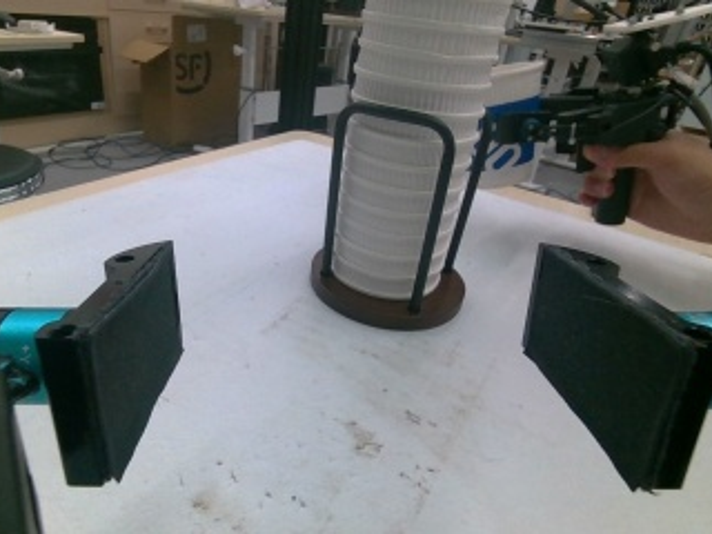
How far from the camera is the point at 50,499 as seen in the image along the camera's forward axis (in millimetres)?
172

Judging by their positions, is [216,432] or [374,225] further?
[374,225]

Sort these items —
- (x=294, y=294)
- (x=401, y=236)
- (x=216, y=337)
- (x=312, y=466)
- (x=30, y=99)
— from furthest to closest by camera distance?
(x=30, y=99) > (x=294, y=294) > (x=401, y=236) > (x=216, y=337) > (x=312, y=466)

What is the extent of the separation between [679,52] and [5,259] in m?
0.489

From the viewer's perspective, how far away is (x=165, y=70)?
2303 mm

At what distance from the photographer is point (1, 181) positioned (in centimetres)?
92.5

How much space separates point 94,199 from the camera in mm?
408

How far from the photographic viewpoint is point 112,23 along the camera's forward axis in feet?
7.800

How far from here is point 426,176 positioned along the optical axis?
0.274m

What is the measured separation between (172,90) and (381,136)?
2.395 metres

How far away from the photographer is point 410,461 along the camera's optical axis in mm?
218

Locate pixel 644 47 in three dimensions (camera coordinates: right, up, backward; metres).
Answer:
(0.206, 0.158, -0.367)

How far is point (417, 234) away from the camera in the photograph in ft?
0.959

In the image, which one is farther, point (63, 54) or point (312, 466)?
point (63, 54)

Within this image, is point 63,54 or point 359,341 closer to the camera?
point 359,341

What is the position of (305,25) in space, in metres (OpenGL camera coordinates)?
(-0.145, 0.693, -1.374)

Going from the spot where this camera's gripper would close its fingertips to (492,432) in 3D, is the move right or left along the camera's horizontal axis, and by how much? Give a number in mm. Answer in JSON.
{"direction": "right", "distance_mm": 67}

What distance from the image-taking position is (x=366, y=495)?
0.653ft

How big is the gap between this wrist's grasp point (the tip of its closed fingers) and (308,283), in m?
0.227

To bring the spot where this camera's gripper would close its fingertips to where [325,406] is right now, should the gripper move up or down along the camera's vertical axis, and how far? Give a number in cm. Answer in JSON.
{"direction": "down", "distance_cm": 6.1}

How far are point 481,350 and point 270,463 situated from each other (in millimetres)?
151

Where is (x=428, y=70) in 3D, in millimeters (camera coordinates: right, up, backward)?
(36, 100, -250)

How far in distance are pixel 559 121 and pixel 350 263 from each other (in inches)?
7.69

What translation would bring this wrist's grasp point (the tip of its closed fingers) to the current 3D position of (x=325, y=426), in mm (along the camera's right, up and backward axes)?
(-13, -68, -113)

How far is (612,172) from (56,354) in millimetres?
423

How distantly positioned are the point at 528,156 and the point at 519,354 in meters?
0.182

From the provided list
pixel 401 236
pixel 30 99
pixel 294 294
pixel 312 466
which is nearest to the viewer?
pixel 312 466
